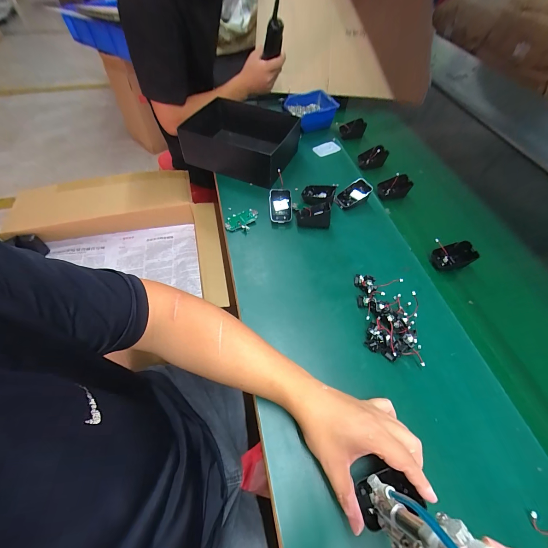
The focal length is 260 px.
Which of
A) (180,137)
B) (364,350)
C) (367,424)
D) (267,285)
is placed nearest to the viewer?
(367,424)

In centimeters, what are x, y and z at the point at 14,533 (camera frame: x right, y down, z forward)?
(-17.3, 17.4, 17.7)

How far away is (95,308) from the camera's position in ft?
0.902

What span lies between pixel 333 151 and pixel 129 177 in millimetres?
590

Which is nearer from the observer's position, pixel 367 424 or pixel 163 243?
pixel 367 424

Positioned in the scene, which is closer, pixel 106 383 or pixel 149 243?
pixel 106 383

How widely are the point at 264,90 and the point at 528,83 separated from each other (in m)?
1.470

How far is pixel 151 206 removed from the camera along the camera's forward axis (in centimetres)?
72.1

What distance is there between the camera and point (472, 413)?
1.172ft

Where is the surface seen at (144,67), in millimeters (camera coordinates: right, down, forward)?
(-274, -439, 559)

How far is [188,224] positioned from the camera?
2.587 ft

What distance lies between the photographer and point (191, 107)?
25.80 inches

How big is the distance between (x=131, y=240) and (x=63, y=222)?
16.8cm

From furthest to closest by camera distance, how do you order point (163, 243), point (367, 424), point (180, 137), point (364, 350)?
point (163, 243) > point (180, 137) > point (364, 350) > point (367, 424)

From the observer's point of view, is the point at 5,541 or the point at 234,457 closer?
the point at 5,541

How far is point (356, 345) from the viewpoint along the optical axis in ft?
1.345

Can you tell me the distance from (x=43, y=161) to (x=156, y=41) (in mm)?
1418

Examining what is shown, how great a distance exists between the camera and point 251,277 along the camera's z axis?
1.560ft

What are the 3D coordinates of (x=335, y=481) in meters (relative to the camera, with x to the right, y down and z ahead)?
(0.065, 0.222, 0.282)

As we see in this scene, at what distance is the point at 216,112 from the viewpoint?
2.126ft

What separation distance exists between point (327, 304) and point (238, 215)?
0.258 meters

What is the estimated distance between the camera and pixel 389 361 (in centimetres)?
39.6

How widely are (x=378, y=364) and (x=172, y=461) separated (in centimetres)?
31.4
